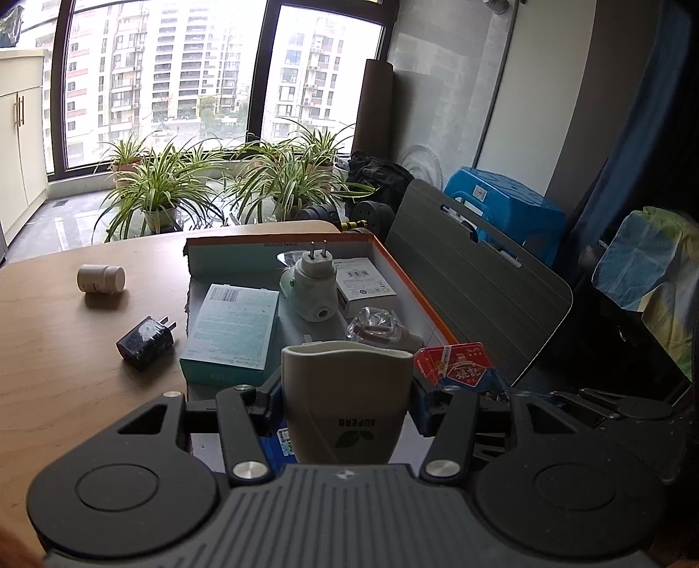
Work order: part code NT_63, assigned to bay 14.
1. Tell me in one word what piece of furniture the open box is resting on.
Table
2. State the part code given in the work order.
The part code is NT_63.
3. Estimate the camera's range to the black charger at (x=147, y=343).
roughly 9.5 inches
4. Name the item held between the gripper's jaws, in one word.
Cup
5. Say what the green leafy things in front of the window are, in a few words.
Potted spider plants
